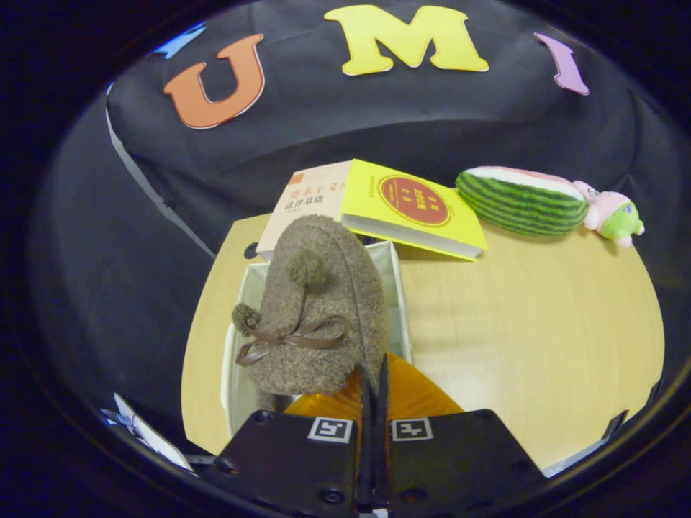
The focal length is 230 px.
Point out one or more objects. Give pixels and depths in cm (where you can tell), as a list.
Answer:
- open storage box [399, 288]
- fuzzy brown shoe [317, 309]: 11.5 cm

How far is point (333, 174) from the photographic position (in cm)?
47.7

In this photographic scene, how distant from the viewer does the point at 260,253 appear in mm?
380

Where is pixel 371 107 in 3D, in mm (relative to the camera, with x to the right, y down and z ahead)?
(48, -416, 436)

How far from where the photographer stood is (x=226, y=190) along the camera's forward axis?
0.657 meters

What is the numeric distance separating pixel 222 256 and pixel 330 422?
65.7 cm

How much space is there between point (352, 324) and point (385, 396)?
0.045 metres

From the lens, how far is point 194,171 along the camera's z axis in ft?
1.941

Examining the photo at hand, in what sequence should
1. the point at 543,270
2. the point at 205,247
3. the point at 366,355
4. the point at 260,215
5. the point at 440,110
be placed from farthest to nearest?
the point at 205,247 → the point at 260,215 → the point at 440,110 → the point at 543,270 → the point at 366,355

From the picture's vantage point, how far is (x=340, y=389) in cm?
9.4

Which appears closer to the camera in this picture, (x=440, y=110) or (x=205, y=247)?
(x=440, y=110)

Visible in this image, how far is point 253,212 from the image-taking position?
735 mm

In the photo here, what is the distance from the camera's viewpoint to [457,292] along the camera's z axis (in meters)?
0.351

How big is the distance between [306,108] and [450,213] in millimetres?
447

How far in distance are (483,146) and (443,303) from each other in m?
0.496

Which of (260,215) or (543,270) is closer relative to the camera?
(543,270)

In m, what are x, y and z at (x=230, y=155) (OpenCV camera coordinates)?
(-0.349, -0.346, 0.553)

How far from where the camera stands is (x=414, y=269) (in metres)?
0.405
